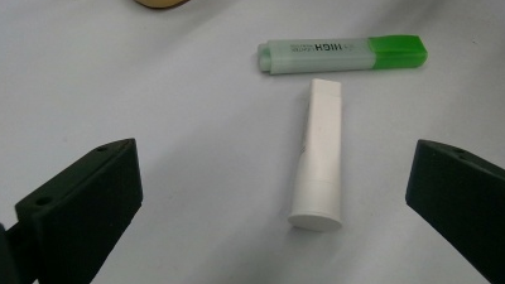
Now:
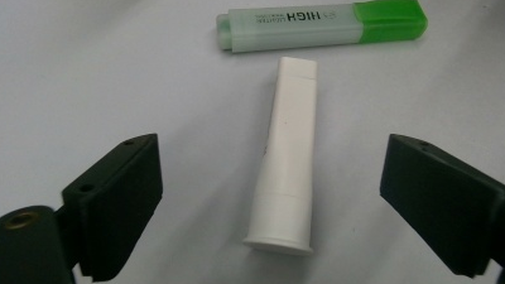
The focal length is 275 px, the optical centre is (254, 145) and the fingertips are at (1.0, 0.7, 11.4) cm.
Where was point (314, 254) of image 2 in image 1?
[341, 231]
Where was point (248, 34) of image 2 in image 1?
[284, 60]
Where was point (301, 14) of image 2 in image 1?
[326, 45]
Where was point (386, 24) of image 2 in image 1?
[394, 55]
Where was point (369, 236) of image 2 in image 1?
[384, 220]
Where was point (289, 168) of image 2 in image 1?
[323, 162]
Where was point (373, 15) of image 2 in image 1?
[383, 48]
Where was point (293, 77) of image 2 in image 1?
[323, 94]
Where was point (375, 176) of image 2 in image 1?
[389, 174]
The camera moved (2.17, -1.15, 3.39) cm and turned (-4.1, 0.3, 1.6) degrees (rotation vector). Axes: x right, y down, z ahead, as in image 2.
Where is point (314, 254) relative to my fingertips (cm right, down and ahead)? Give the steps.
Same point in image 1: (341, 231)
Lens distortion: small
With the camera's turn undone = (341, 231) rotated by (4.1, -0.3, -1.6) degrees = (340, 207)
Disparity in y = 207 - 254 = -47 px
Pixels from centre = 207 - 145 = 62 px
Depth = (focal length × move down - pixels from centre × move ahead) / disparity = (275 × (-1.15) - 62 × 3.39) / (-47) = (-316.25 - 210.18) / (-47) = -526.43 / (-47) = 11.2 cm
Right of the camera = (x - centre x) × depth / focal length = (314 - 254) × 11.2 / 275 = 2.4 cm
Down from the camera = (y - centre y) × depth / focal length = (254 - 145) × 11.2 / 275 = 4.4 cm
Offset = (right, down, depth) - fingertips = (2.4, 4.4, 11.2) - (1.0, 0.7, 11.4) = (1.4, 3.7, -0.2) cm
Between the fingers? no
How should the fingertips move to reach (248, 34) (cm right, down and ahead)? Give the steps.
Same point in image 1: (284, 60)
Lens distortion: small
With the camera's turn undone = (284, 60) rotated by (4.1, -0.3, -1.6) degrees = (281, 37)
Disparity in x = 281 - 248 = 33 px
Pixels from centre = 281 - 254 = 27 px
Depth = (focal length × move right - pixels from centre × move ahead) / disparity = (275 × 2.17 - 27 × 3.39) / 33 = (596.75 - 91.53) / 33 = 505.22 / 33 = 15.3 cm
Right of the camera = (x - centre x) × depth / focal length = (248 - 254) × 15.3 / 275 = -0.3 cm
Down from the camera = (y - centre y) × depth / focal length = (34 - 145) × 15.3 / 275 = -6.2 cm
Offset = (right, down, depth) - fingertips = (-0.3, -6.2, 15.3) - (1.0, 0.7, 11.4) = (-1.3, -6.9, 3.9) cm
Between the fingers? no
